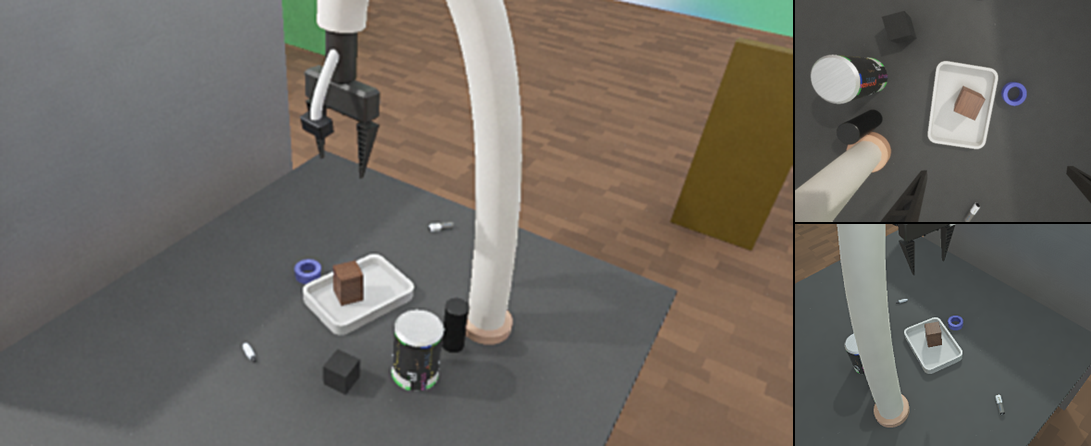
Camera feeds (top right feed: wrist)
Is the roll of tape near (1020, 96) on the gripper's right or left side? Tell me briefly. Relative to my fingers, the roll of tape near (1020, 96) is on my right.
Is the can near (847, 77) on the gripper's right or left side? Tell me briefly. Relative to my fingers, the can near (847, 77) is on my left.
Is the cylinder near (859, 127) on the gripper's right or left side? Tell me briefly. Relative to my fingers, the cylinder near (859, 127) is on my left.
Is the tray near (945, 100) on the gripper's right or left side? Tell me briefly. Relative to my fingers, the tray near (945, 100) is on my left.
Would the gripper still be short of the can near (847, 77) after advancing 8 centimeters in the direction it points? yes
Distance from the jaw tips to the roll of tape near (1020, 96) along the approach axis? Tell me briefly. The approach-axis offset between the TCP and the roll of tape near (1020, 96) is 265 millimeters.
